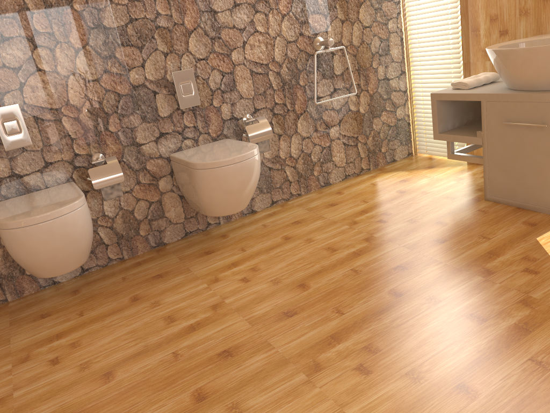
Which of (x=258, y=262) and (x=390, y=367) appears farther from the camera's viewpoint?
(x=258, y=262)

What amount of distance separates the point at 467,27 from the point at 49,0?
91.4 inches

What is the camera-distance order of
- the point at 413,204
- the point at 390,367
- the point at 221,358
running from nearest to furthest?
the point at 390,367, the point at 221,358, the point at 413,204

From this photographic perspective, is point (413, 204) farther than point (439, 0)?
No

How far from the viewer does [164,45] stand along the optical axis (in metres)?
2.51

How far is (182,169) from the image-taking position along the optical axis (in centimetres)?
250

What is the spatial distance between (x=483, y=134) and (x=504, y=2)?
813 millimetres

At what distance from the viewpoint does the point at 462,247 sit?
2109 mm

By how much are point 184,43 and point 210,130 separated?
0.49 meters

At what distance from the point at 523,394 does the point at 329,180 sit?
6.86 feet

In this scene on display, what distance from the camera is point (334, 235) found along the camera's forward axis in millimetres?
2480

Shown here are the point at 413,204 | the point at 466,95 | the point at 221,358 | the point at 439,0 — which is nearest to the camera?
the point at 221,358

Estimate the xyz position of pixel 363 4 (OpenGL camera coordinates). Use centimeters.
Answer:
(57, 131, -308)

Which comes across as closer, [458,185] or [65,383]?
[65,383]

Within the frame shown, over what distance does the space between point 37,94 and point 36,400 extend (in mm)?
1393

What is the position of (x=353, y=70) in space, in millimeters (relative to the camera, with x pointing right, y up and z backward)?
(520, 899, -3145)

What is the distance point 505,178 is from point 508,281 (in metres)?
0.80

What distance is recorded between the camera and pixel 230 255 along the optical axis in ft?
8.12

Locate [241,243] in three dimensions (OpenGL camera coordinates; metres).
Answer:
(-0.18, -0.20, -2.59)

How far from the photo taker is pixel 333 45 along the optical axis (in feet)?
9.94

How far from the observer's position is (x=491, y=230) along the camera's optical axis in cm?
221

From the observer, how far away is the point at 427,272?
1.96m

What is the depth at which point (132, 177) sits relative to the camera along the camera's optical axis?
8.44 feet
